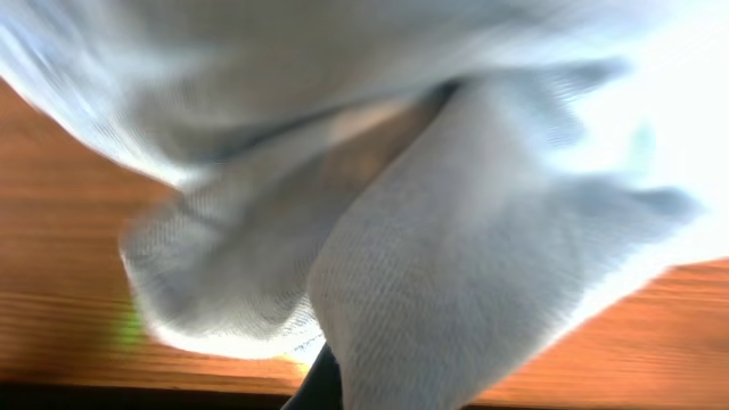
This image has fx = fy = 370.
Input: Compute the depth of point (19, 114) in camera coordinates.
Output: 9.1 cm.
Input: Find the distance between point (82, 195) and the camera.
Output: 10.8 cm.
Input: how far point (89, 213) from point (55, 188)
Output: 1.1 cm.
Input: Please tell me the depth of point (89, 213) as seen from the camera.
Output: 11.3 cm.
Input: What's the depth of point (153, 189) in this frame?
Output: 11.1 cm.
Input: If I drew a straight line from point (78, 215) to point (19, 114), how long would it be?
Output: 3.4 cm.
Input: Range to point (55, 188)?
Output: 10.6 cm.
